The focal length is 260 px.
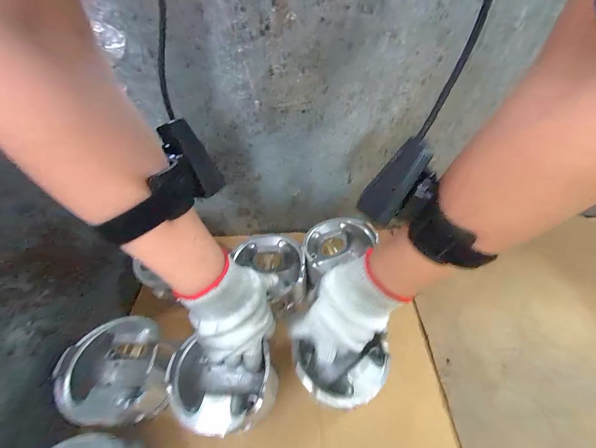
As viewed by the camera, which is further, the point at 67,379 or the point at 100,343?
the point at 100,343

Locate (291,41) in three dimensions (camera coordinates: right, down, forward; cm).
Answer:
(-0.7, -20.3, 29.0)

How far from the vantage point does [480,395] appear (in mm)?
329

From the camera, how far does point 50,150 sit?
0.139 m

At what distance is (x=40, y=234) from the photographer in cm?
28.6

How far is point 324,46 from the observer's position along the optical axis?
292 mm

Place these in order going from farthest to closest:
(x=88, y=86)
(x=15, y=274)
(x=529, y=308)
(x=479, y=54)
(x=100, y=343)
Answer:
(x=529, y=308) > (x=100, y=343) > (x=479, y=54) > (x=15, y=274) > (x=88, y=86)

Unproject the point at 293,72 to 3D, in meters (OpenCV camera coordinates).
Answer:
(-0.005, -0.182, 0.313)

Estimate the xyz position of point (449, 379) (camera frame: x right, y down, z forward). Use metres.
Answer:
(0.199, 0.202, 0.340)

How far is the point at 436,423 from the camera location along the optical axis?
318mm

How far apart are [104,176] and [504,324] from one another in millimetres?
490

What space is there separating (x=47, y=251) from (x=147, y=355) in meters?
0.177

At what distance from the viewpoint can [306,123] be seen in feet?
1.186

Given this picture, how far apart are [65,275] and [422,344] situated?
476mm

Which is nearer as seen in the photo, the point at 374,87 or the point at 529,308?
the point at 374,87

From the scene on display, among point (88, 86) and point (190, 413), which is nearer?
point (88, 86)

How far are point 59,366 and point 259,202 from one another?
0.332 meters

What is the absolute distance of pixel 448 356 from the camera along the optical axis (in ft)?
1.171

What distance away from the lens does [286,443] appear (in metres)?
0.326

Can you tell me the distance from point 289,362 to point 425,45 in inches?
17.18

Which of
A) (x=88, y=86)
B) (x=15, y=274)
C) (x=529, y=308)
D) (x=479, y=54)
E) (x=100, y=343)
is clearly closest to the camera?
(x=88, y=86)

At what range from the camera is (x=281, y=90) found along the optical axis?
329 mm

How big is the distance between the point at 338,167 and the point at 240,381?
33.5 cm
